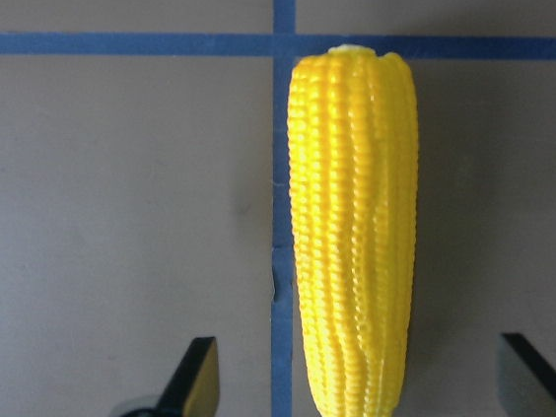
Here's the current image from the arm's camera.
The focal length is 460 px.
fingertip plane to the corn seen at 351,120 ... 0.009 meters
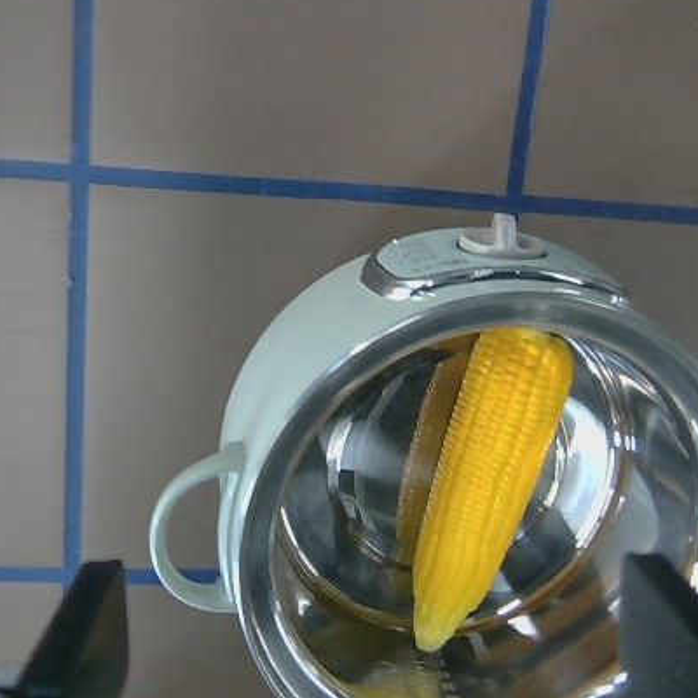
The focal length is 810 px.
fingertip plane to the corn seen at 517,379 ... 0.211 meters
